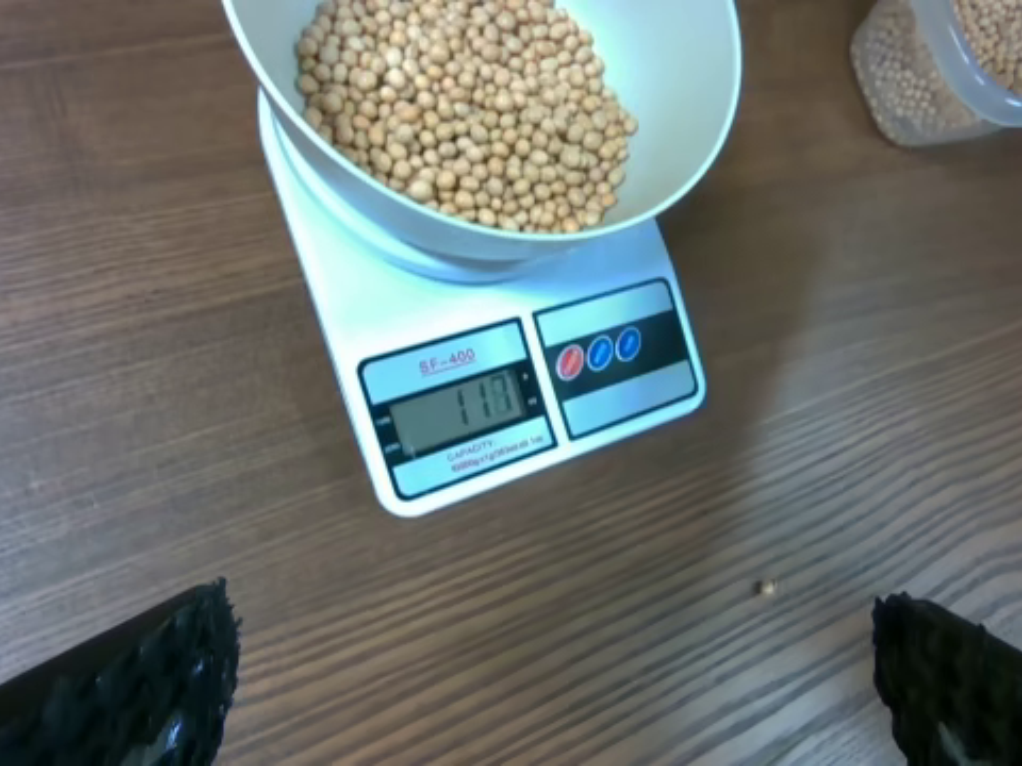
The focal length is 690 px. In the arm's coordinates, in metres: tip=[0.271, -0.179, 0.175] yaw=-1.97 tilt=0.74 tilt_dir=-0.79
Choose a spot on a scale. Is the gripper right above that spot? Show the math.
Scale: at (624, 352)
Spot straight below the gripper: (408, 568)
Error right in the picture ~ 0.085 m
Error up in the picture ~ 0.091 m
Picture right, in the arm's axes = (cos(yaw), sin(yaw)) = (cos(-1.97), sin(-1.97)) = (-0.389, -0.921)
Picture up, in the arm's axes = (-sin(yaw), cos(yaw)) = (0.921, -0.389)
Move = error right * picture right + error up * picture up = 0.085 * (-0.389, -0.921) + 0.091 * (0.921, -0.389) = (0.051, -0.114) m
Target = tip + move = (0.271, -0.179) + (0.051, -0.114) = (0.322, -0.293) m
Length of the move = sqrt(0.051**2 + (-0.114)**2) = 0.125 m
Lined up (within 0.02 m)? 0.125 >= 0.02, so no
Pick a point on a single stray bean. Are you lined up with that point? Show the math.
Single stray bean: at (763, 590)
Spot straight below the gripper: (408, 568)
Error right in the picture ~ 0.164 m
Error up in the picture ~ -0.011 m
Picture right, in the arm's axes = (cos(yaw), sin(yaw)) = (cos(-1.97), sin(-1.97)) = (-0.389, -0.921)
Picture up, in the arm's axes = (-sin(yaw), cos(yaw)) = (0.921, -0.389)
Move = error right * picture right + error up * picture up = 0.164 * (-0.389, -0.921) + (-0.011) * (0.921, -0.389) = (-0.074, -0.147) m
Target = tip + move = (0.271, -0.179) + (-0.074, -0.147) = (0.197, -0.326) m
Length of the move = sqrt((-0.074)**2 + (-0.147)**2) = 0.165 m
Lined up (within 0.02 m)? 0.165 >= 0.02, so no
